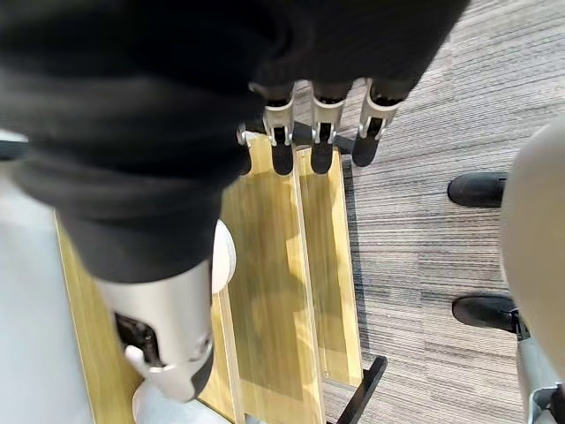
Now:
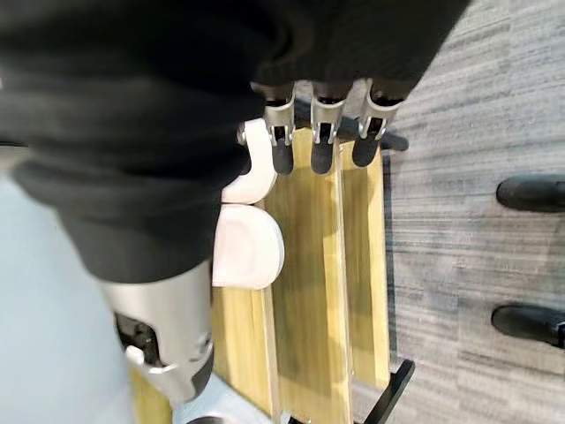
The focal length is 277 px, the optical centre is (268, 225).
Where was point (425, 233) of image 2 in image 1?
[387, 232]
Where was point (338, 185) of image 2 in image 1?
[297, 189]
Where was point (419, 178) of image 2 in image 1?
[378, 181]
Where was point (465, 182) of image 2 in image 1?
[419, 182]
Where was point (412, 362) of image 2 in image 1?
[384, 358]
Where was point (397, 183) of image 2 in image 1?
[359, 186]
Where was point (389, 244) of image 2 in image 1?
[355, 244]
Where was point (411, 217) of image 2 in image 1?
[374, 218]
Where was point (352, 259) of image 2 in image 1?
[320, 261]
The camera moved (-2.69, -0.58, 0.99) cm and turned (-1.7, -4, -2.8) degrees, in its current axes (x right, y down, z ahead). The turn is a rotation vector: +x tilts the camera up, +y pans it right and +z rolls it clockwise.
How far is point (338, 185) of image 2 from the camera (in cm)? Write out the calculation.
Match in image 1: (297, 189)
Lens distortion: small
Corrected for the turn = (297, 189) rotated by (1.7, 4, 2.8) degrees = (319, 182)
Parallax in x = 319 - 338 = -19 px
Pixels from centre = 319 - 268 = 51 px
Depth = (focal length * move right - pixels from centre * move ahead) / parallax = (277 * (-2.69) - 51 * 0.99) / (-19) = (-745.13 - 50.49) / (-19) = -795.62 / (-19) = 41.9 cm
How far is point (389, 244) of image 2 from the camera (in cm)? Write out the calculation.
Match in image 1: (355, 244)
Lens distortion: small
Corrected for the turn = (355, 244) rotated by (1.7, 4, 2.8) degrees = (376, 241)
Parallax in x = 376 - 389 = -13 px
Pixels from centre = 376 - 268 = 108 px
Depth = (focal length * move right - pixels from centre * move ahead) / parallax = (277 * (-2.69) - 108 * 0.99) / (-13) = (-745.13 - 106.92) / (-13) = -852.05 / (-13) = 65.5 cm
